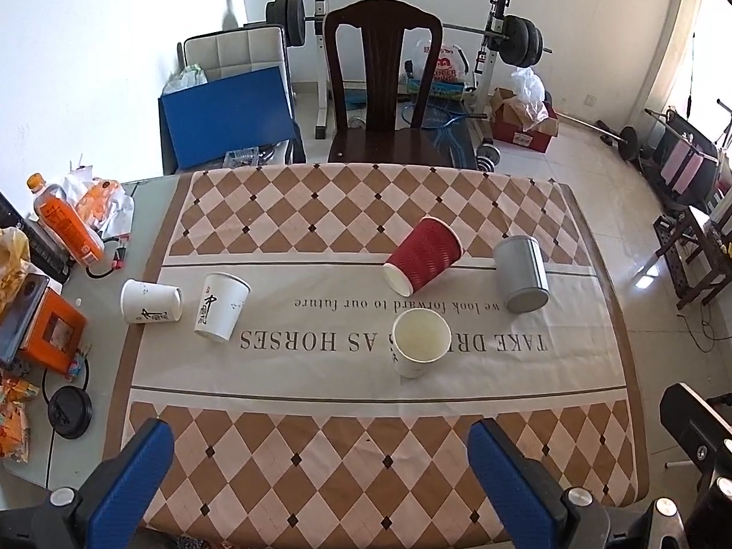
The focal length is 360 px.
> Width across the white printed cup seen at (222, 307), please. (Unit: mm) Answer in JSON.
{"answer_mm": 64}
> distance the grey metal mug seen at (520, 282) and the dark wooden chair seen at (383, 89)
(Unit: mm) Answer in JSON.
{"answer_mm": 1065}
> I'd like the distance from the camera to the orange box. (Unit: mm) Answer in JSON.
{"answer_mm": 488}
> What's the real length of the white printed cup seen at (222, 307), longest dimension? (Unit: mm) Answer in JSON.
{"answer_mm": 98}
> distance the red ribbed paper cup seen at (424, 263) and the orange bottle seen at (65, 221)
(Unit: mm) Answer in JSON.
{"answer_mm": 636}
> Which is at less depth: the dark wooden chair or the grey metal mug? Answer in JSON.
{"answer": "grey metal mug"}
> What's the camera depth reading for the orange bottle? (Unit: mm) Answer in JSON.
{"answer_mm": 527}
